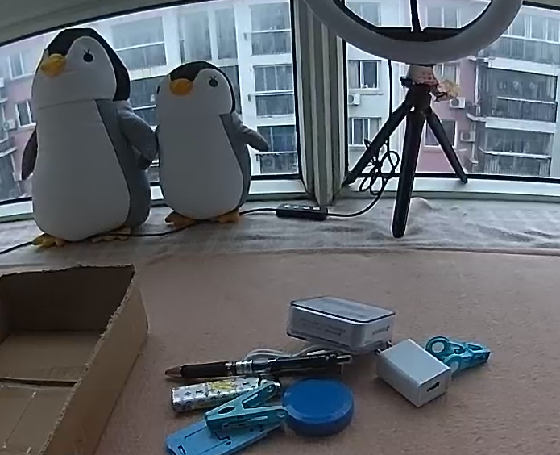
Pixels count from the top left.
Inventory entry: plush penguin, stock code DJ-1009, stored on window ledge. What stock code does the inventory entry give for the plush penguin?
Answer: DJ-1009
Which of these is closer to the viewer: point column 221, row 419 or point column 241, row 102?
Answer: Between point column 221, row 419 and point column 241, row 102, the one that comes first in depth is point column 221, row 419.
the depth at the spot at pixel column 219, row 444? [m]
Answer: The estimated depth of the spot at pixel column 219, row 444 from the camera is 0.306 m.
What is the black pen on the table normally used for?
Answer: It is normally used for writing.
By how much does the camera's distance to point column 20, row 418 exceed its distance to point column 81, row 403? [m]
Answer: The depth offset of point column 20, row 418 relative to point column 81, row 403 is 0.048 m.
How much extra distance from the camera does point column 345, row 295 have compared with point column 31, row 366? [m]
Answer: From the viewpoint, point column 345, row 295 is farther than point column 31, row 366 by approximately 0.082 m.
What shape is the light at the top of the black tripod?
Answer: It is shaped like a ring.
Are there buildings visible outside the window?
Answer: Yes, there are.
